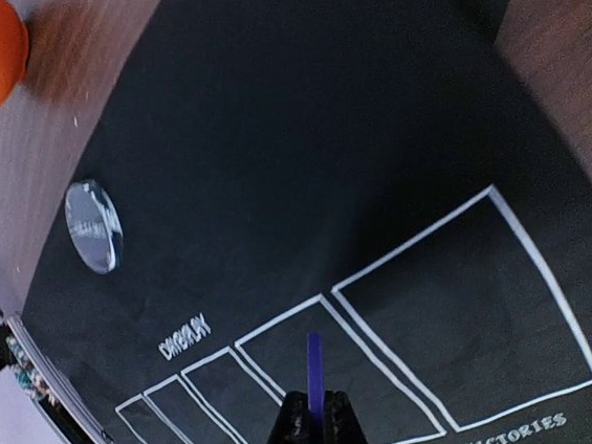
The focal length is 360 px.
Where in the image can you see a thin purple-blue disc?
[313, 364]

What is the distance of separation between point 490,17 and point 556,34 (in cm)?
2.6

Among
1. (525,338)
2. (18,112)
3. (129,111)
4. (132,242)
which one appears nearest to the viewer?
(525,338)

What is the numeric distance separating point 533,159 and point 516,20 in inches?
1.83

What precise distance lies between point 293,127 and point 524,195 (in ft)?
0.28

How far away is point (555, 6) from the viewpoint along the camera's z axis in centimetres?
8.1

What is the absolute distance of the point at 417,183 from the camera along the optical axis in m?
0.11

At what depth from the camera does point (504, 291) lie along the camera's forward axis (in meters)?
0.11

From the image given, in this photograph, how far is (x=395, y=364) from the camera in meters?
0.14

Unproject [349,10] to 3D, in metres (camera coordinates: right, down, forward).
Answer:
(0.017, -0.071, 0.105)

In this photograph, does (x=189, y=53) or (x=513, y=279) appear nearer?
(x=513, y=279)

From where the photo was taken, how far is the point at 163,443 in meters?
0.28

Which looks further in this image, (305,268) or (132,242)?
(132,242)

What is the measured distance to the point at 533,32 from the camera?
3.35 inches

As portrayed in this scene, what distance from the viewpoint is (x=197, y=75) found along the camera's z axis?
0.459ft

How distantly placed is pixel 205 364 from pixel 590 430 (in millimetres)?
216

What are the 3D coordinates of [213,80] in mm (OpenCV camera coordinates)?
(-35, -58, 137)

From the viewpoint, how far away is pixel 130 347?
9.46 inches
